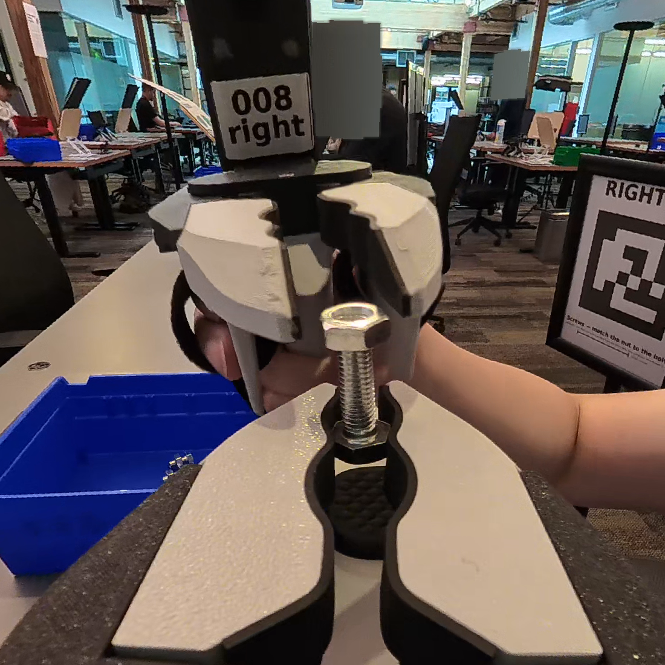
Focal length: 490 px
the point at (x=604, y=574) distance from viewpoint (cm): 6.6
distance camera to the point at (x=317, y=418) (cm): 10.9
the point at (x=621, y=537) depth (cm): 132.7
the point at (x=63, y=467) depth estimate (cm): 54.8
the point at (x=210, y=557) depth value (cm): 7.2
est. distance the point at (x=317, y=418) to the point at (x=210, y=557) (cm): 4.3
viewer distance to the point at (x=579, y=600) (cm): 6.2
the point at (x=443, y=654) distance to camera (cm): 6.0
